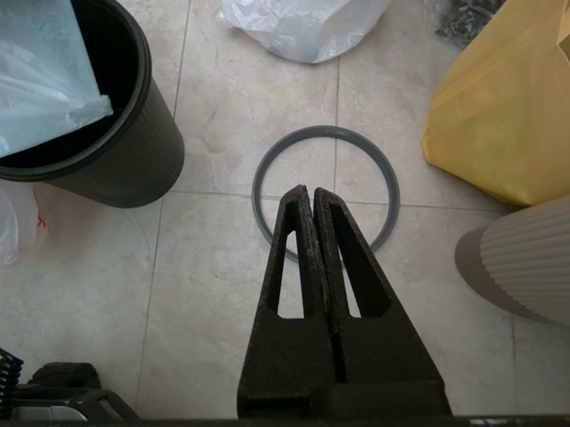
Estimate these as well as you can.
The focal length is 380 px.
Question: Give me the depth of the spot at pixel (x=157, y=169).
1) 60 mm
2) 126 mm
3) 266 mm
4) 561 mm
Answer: 4) 561 mm

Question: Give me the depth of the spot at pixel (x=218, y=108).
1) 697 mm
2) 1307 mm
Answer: 1) 697 mm

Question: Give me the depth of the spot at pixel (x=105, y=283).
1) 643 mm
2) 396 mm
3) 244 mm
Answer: 1) 643 mm

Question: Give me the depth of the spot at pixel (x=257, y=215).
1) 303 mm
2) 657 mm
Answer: 2) 657 mm

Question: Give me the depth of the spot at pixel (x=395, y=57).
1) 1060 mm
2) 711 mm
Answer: 2) 711 mm

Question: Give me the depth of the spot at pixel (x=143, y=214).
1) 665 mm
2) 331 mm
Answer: 1) 665 mm

